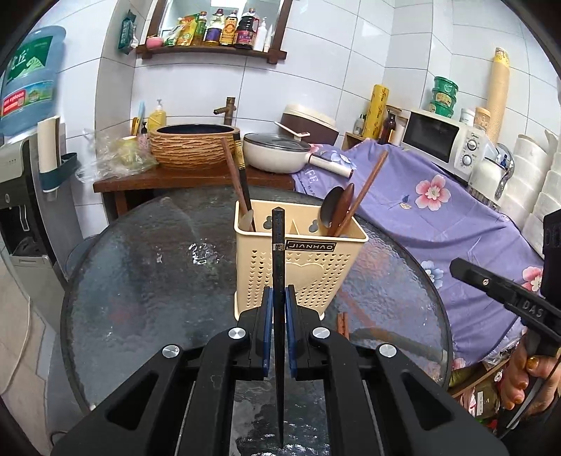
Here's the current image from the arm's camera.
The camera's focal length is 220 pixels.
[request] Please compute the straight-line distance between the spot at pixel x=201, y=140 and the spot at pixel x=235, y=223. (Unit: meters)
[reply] I'd say 0.598 m.
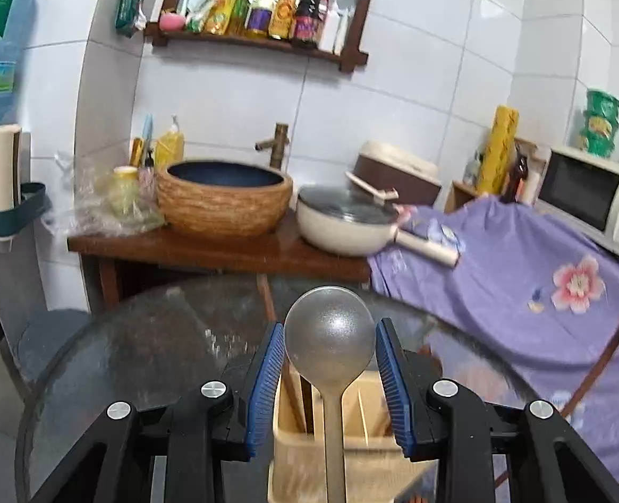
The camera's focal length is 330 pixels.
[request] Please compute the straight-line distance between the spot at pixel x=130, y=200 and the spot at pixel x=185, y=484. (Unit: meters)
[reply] I'd say 0.852 m.
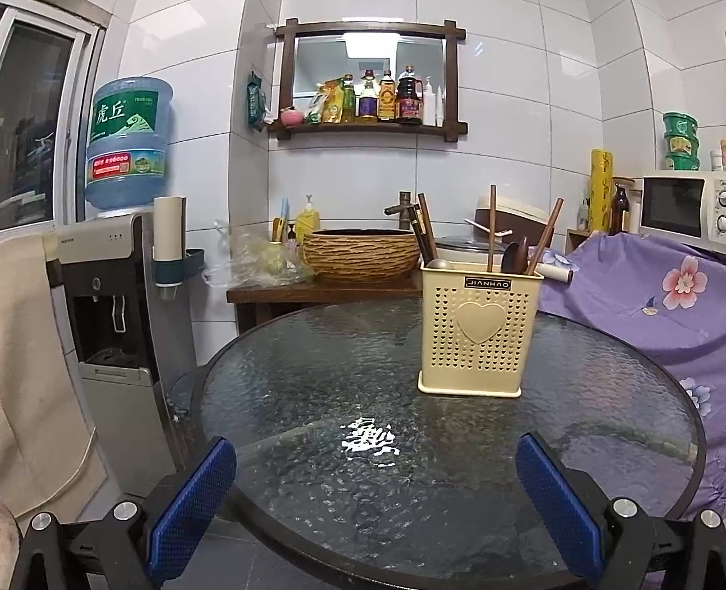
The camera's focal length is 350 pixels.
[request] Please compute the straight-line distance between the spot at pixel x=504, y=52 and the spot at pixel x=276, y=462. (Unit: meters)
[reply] I'd say 1.685 m.
